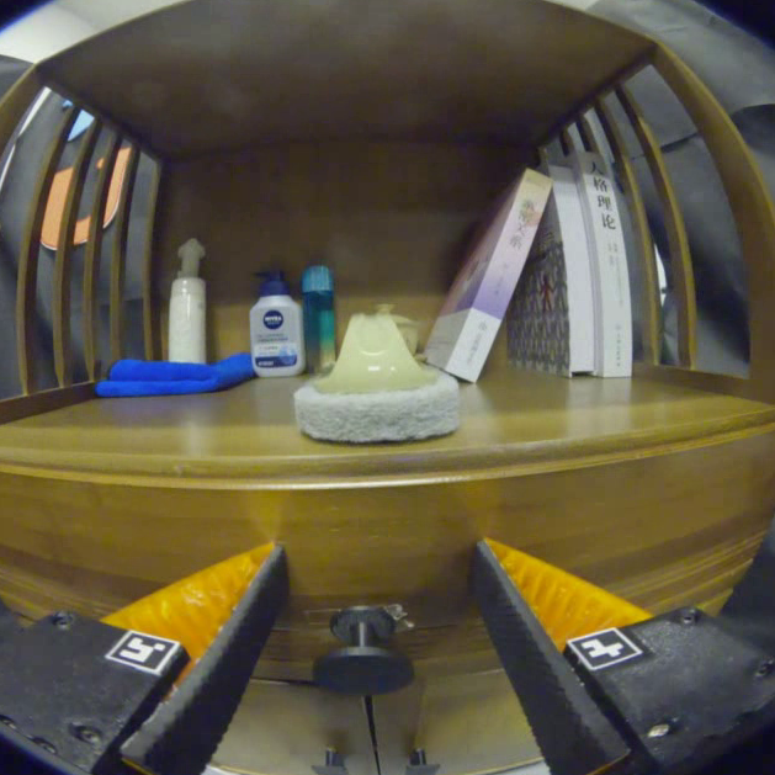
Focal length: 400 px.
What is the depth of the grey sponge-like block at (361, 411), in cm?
16.6
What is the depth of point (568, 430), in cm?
15.6
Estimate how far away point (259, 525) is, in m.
0.132
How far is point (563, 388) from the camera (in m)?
0.271
